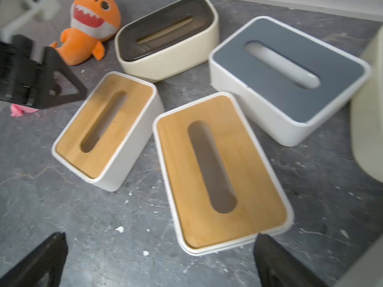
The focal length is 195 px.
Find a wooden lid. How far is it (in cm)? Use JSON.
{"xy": [120, 129], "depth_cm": 31.5}
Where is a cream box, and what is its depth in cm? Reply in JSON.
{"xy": [166, 66], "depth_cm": 37.1}
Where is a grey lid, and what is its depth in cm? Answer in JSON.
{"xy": [286, 93], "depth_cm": 25.8}
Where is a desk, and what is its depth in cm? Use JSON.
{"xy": [106, 258], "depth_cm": 28.6}
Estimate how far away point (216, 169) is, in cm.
24.9
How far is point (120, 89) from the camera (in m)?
0.35
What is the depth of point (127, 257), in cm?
27.9
